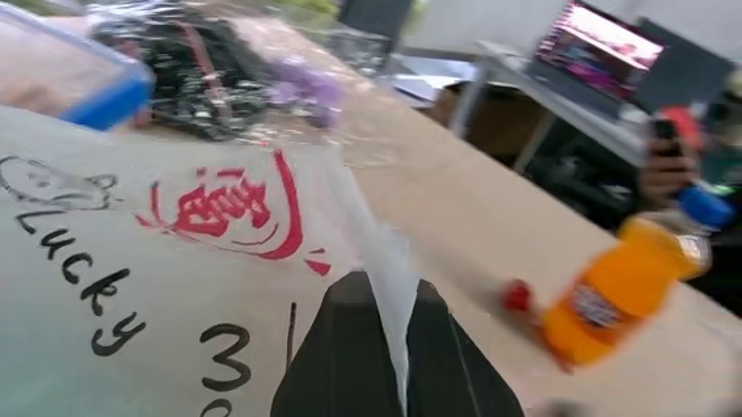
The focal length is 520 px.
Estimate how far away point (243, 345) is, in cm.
9.1
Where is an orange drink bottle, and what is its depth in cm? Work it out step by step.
Location: (620, 290)
Endpoints: (549, 348), (720, 198)
Span in the image = sqrt((720 - 549)**2 + (348 - 198)**2) = 227 px
Physical span ~ 15.6 cm
Distance = focal length * physical span / span in the image = 520 * 15.6 / 227 = 35.7 cm
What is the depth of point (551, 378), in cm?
38.5
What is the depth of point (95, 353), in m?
0.094
